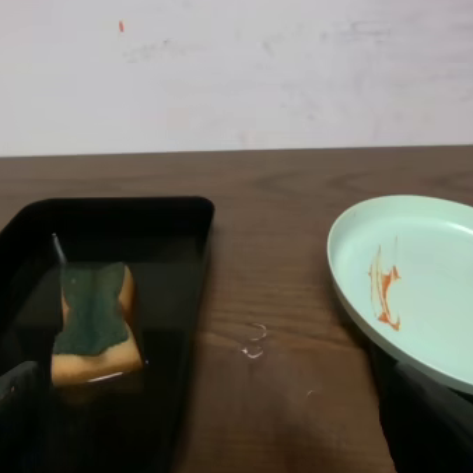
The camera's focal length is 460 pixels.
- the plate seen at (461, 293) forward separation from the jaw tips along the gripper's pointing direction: 19.4 centimetres
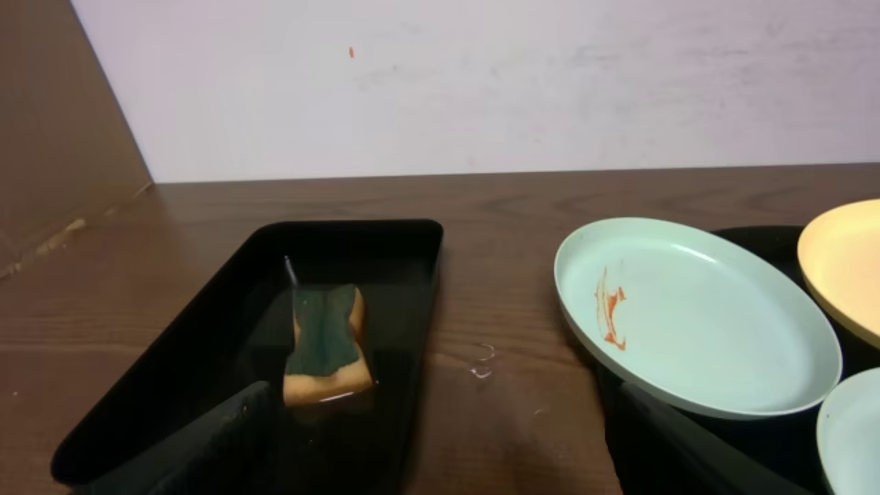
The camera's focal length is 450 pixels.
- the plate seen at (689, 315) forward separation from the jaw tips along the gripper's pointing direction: 19.1 centimetres
